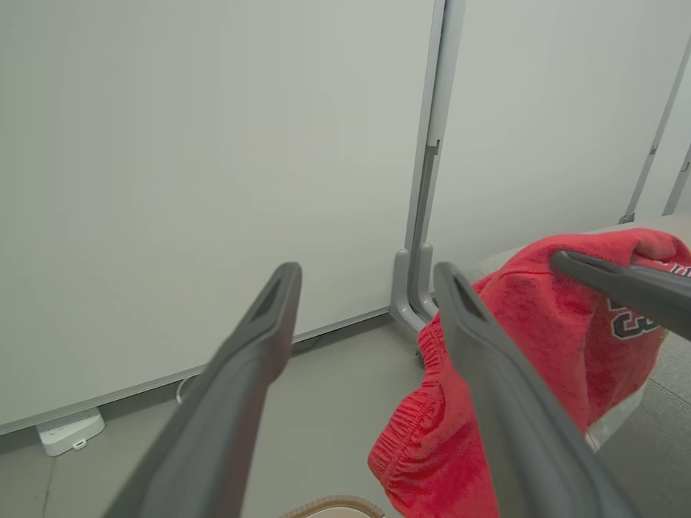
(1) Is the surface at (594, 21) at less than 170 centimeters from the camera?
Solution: yes
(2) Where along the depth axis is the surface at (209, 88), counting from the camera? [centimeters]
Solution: 53.2
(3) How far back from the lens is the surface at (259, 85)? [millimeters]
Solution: 560
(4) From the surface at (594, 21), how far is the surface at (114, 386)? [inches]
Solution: 52.9
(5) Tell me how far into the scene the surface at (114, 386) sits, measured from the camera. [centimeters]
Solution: 66.3
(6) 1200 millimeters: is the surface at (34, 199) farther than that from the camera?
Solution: no
